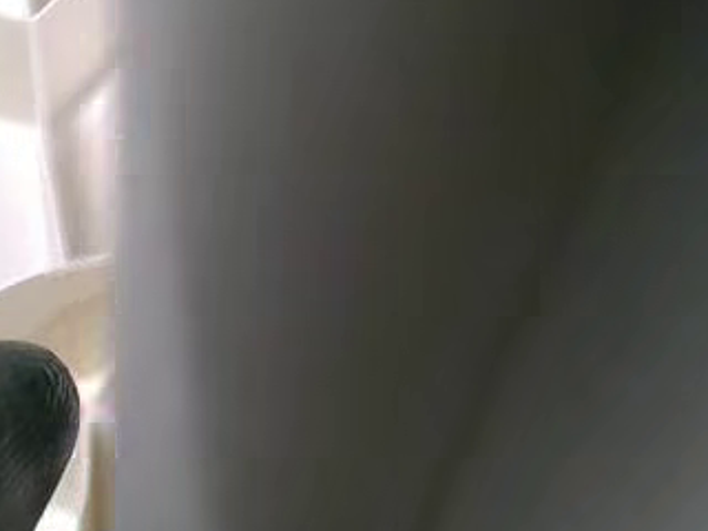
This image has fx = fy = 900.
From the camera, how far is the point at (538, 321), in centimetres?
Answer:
Approximately 7.7 centimetres.
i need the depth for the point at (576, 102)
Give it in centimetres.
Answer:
It's roughly 7.6 centimetres from the lens.
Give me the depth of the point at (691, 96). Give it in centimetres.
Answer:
The depth is 7.4 centimetres.
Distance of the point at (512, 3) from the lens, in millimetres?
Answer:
I'd say 80 millimetres.
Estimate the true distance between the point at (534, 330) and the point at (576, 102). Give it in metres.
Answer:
The distance is about 0.019 metres.
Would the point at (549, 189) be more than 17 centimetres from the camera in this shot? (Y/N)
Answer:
N
